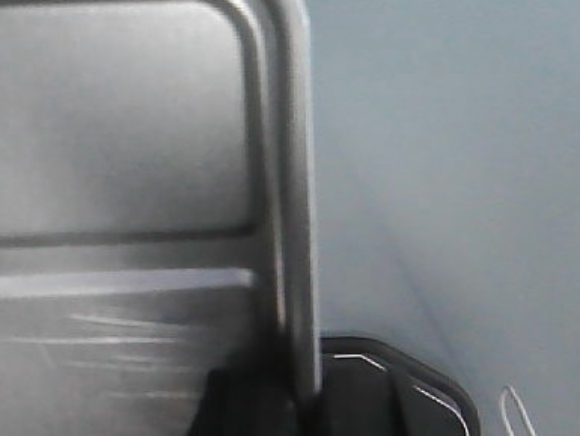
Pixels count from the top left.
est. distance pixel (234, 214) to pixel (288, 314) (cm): 1.7
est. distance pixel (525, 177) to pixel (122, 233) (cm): 87.0
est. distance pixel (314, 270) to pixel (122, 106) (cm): 3.5
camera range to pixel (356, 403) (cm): 9.6
